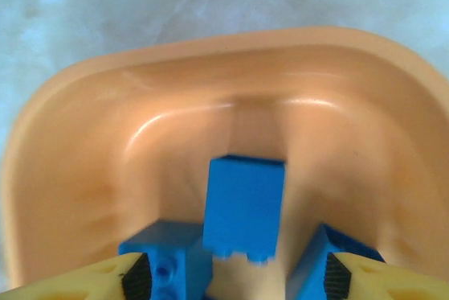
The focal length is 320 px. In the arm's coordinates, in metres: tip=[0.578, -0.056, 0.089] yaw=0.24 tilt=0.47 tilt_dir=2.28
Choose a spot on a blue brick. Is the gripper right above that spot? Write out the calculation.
Blue brick: pixel (245, 191)
Spot straight below the gripper: (258, 230)
Error right in the picture ≈ -0.005 m
Error up in the picture ≈ 0.016 m
Picture right, in the arm's axes = (cos(yaw), sin(yaw)) = (cos(0.24), sin(0.24)) = (0.971, 0.238)
Picture up, in the arm's axes = (-sin(yaw), cos(yaw)) = (-0.238, 0.971)
Move = error right × picture right + error up × picture up = -0.005 × (0.971, 0.238) + 0.016 × (-0.238, 0.971) = (-0.009, 0.014) m
Goal = tip + move = (0.578, -0.056) + (-0.009, 0.014) = (0.569, -0.042) m
Length of the move = √((-0.009)² + 0.014²) = 0.017 m
Lined up (within 0.02 m)? 0.017 < 0.02, so yes
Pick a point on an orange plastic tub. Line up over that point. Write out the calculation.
Orange plastic tub: pixel (114, 141)
Spot straight below the gripper: (258, 230)
Error right in the picture ≈ -0.076 m
Error up in the picture ≈ 0.036 m
Picture right, in the arm's axes = (cos(yaw), sin(yaw)) = (cos(0.24), sin(0.24)) = (0.971, 0.238)
Picture up, in the arm's axes = (-sin(yaw), cos(yaw)) = (-0.238, 0.971)
Move = error right × picture right + error up × picture up = -0.076 × (0.971, 0.238) + 0.036 × (-0.238, 0.971) = (-0.082, 0.017) m
Goal = tip + move = (0.578, -0.056) + (-0.082, 0.017) = (0.496, -0.039) m
Length of the move = √((-0.082)² + 0.017²) = 0.084 m
Lined up already (within 0.02 m)? 0.084 ≥ 0.02, so no
